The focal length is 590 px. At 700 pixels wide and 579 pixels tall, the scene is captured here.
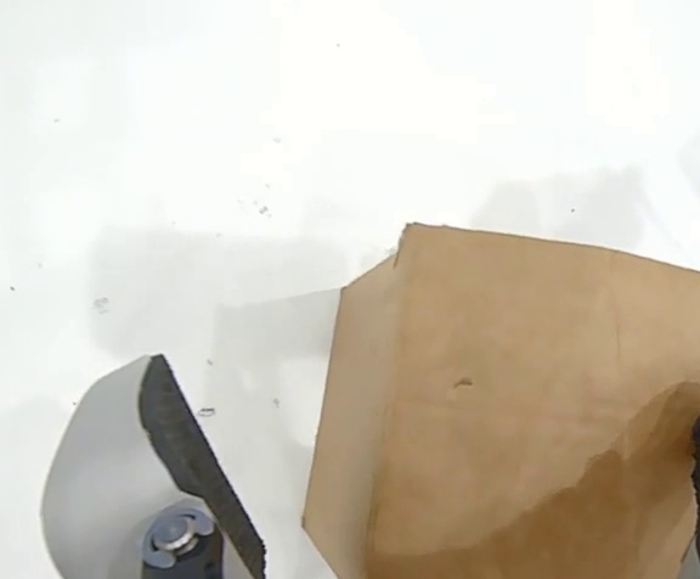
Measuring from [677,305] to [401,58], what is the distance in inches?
5.61

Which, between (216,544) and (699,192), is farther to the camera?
(699,192)

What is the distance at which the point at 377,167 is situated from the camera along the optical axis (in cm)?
20.9

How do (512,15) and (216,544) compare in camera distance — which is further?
(512,15)

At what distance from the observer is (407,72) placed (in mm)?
217

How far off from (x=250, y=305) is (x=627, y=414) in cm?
12.0

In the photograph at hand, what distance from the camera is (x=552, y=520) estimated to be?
0.354 feet

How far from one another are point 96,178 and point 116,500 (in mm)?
126

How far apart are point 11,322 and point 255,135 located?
8.7 centimetres

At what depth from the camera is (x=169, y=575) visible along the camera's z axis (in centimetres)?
7.6

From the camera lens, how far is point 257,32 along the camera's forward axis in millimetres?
207

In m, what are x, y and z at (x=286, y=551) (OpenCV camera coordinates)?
(-0.021, 0.081, 0.181)

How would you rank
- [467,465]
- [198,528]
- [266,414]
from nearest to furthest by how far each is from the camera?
[198,528] → [467,465] → [266,414]

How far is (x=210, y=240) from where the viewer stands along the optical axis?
0.630 feet

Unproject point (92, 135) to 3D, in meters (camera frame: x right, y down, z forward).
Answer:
(-0.071, -0.042, 0.190)

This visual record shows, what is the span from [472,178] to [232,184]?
8.2 centimetres

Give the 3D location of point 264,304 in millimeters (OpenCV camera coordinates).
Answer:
(-26, 5, 192)

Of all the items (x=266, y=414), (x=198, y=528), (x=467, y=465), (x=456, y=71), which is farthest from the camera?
(x=456, y=71)

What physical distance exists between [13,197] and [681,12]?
0.267m

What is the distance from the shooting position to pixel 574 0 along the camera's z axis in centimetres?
23.9

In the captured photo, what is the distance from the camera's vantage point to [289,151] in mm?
203

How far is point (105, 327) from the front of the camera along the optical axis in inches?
7.12

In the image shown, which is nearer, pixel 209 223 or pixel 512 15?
pixel 209 223
